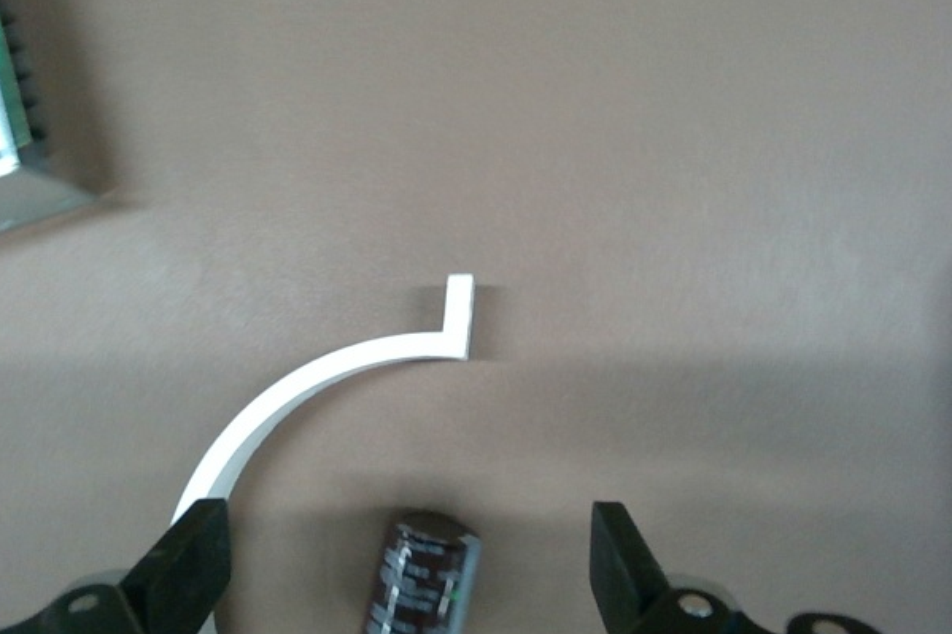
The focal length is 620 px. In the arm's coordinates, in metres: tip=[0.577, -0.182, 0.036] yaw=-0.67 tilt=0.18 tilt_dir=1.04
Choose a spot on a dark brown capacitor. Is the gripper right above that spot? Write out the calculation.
Dark brown capacitor: at (415, 590)
Where the gripper would land: (417, 511)
Gap right in the image ≈ 0.000 m
Gap up in the image ≈ -0.019 m
Image right, in the arm's axes = (cos(yaw), sin(yaw)) = (cos(-0.67), sin(-0.67)) = (0.784, -0.621)
Image up, in the arm's axes = (-sin(yaw), cos(yaw)) = (0.621, 0.784)
Move = gap right × image right + gap up × image up = 0.000 × (0.784, -0.621) + (-0.019) × (0.621, 0.784) = (-0.012, -0.015) m
Goal = tip + move = (0.577, -0.182) + (-0.012, -0.015) = (0.565, -0.197) m
Distance to move = √((-0.012)² + (-0.015)²) = 0.019 m
Lined up (within 0.02 m)? 0.019 < 0.02, so yes
